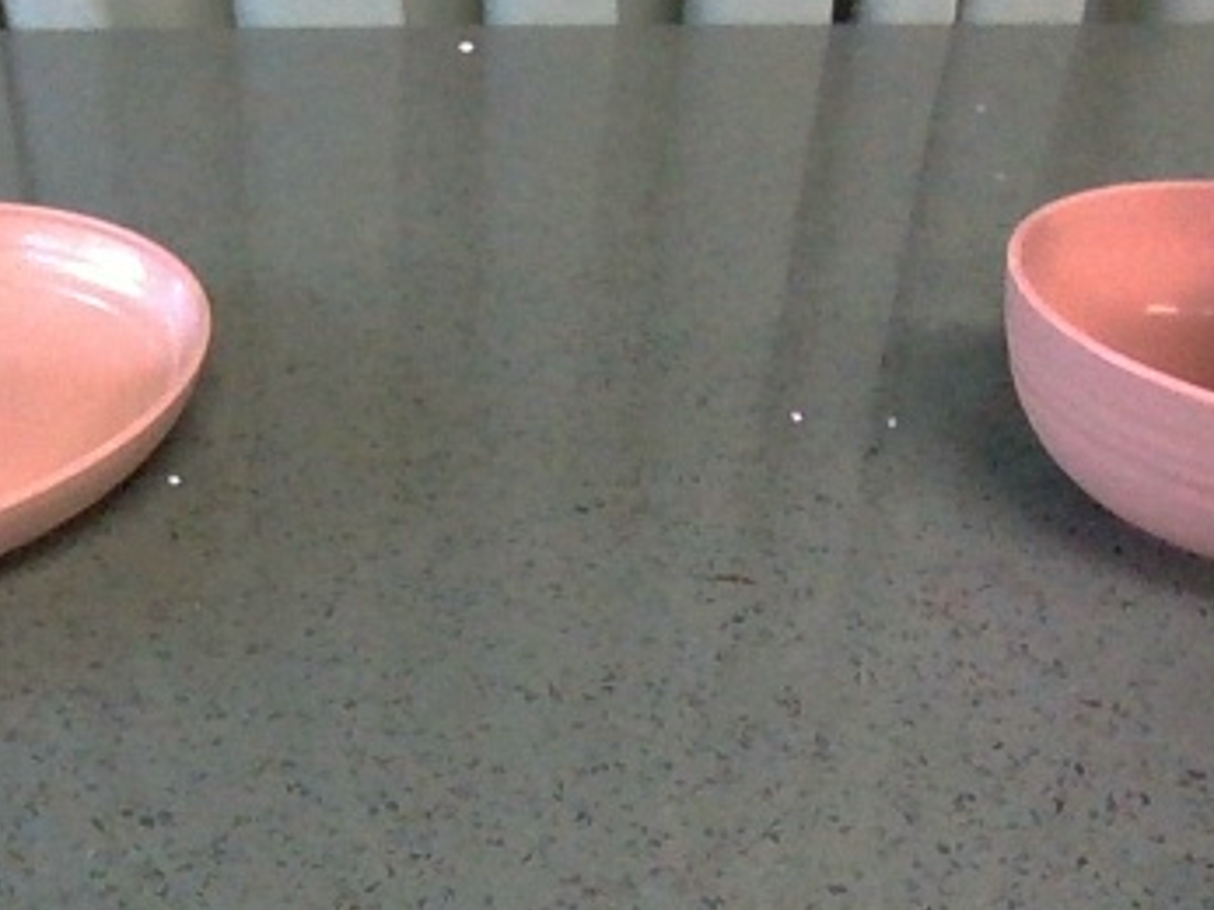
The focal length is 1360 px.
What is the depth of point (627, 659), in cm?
29.4
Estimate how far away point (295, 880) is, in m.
0.245
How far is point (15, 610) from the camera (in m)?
0.308
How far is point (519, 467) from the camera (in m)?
0.359
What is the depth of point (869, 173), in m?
0.537
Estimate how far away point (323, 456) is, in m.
0.362
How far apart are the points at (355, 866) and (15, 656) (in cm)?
9.6
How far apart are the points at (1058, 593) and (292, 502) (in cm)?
18.2
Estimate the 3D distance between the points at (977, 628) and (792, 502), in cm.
5.8
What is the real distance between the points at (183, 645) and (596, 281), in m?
0.223
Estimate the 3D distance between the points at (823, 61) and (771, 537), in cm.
44.7
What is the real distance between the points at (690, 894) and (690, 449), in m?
0.150
